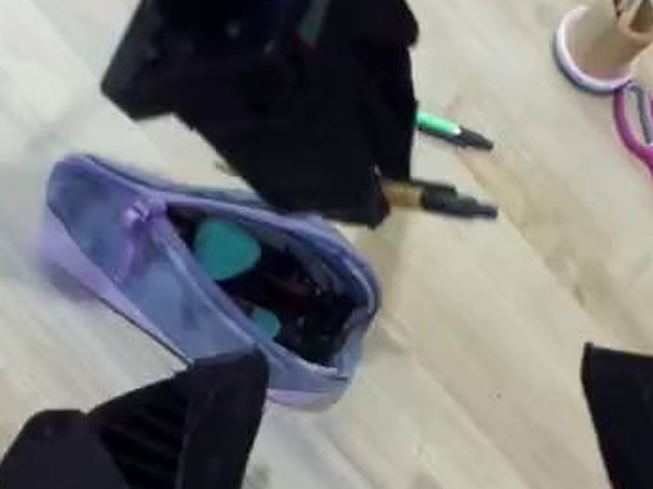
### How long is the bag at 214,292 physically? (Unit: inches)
8.3

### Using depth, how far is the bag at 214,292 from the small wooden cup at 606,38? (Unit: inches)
15.3

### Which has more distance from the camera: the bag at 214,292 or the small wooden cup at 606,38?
small wooden cup

